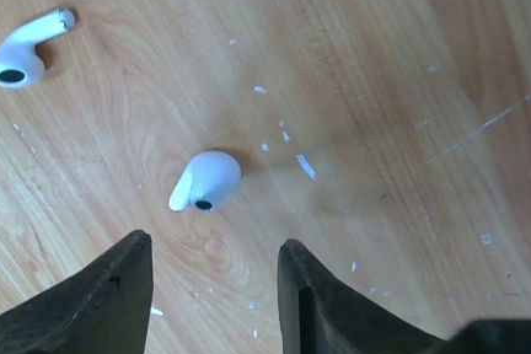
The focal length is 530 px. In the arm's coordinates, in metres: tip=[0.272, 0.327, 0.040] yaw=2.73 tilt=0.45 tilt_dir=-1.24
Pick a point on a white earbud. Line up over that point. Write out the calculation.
White earbud: pixel (16, 65)
Where the gripper would land: (240, 197)
Error right in the image ≈ -0.064 m
Error up in the image ≈ 0.043 m
Image right, in the arm's axes = (cos(yaw), sin(yaw)) = (cos(2.73), sin(2.73)) = (-0.916, 0.400)
Image up, in the arm's axes = (-sin(yaw), cos(yaw)) = (-0.400, -0.916)
Move = error right × image right + error up × image up = -0.064 × (-0.916, 0.400) + 0.043 × (-0.400, -0.916) = (0.041, -0.065) m
Goal = tip + move = (0.272, 0.327) + (0.041, -0.065) = (0.313, 0.262) m
Distance to move = √(0.041² + (-0.065)²) = 0.077 m
Lined up to begin with (within 0.02 m)? 0.077 ≥ 0.02, so no
